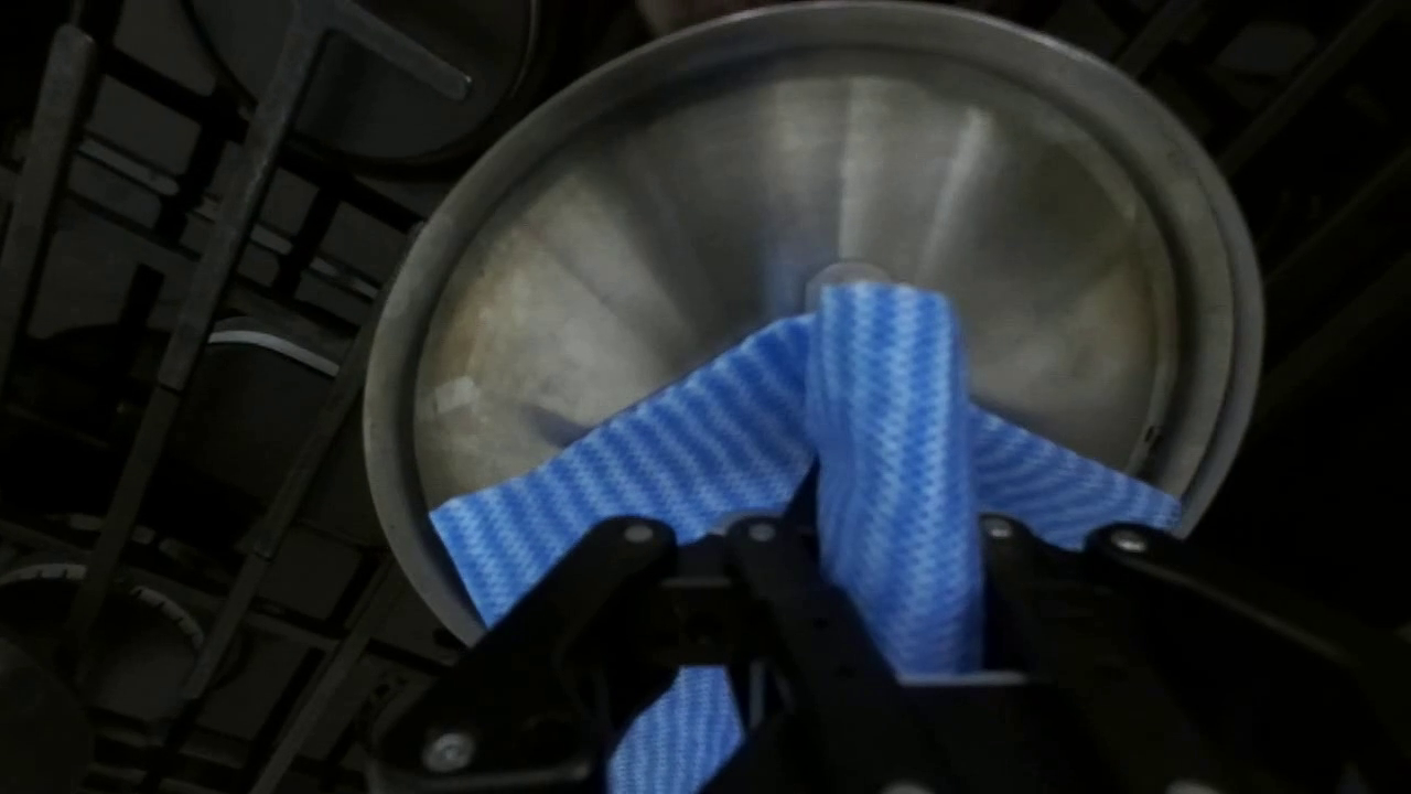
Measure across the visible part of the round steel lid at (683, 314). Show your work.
Real span ≈ 19.4 cm
Edge pixels: (368, 364), (1245, 226)
Span in the image = √((1245 − 368)² + (364 − 226)²) = 888 px
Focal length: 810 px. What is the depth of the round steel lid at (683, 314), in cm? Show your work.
Distance = focal length × real span ÷ span in the image = 810 × 19.4 ÷ 888 = 17.7 cm
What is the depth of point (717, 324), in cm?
19.2
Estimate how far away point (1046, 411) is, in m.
0.196
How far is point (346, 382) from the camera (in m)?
0.283
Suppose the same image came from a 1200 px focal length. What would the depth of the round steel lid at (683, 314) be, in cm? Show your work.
Distance = focal length × real span ÷ span in the image = 1200 × 19.4 ÷ 888 = 26.2 cm
